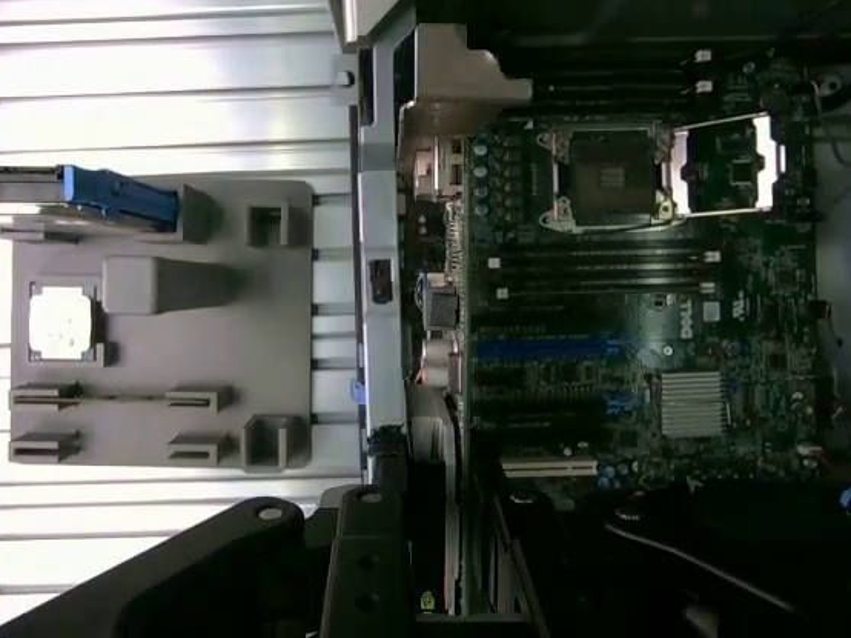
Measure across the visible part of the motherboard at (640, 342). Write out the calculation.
True size ≈ 25.5 cm
Edge pixels: (628, 118), (649, 487)
Size in pixels = √((649 - 628)² + (487 - 118)²) = 370 px
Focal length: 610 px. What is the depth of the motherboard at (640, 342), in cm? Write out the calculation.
Distance = focal length × true size / size in pixels = 610 × 25.5 / 370 = 42.0 cm
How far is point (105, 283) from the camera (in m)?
0.29
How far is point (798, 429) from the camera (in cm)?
41.5
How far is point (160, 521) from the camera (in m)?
0.44
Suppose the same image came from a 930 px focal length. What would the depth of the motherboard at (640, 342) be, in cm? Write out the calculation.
Distance = focal length × true size / size in pixels = 930 × 25.5 / 370 = 64.1 cm
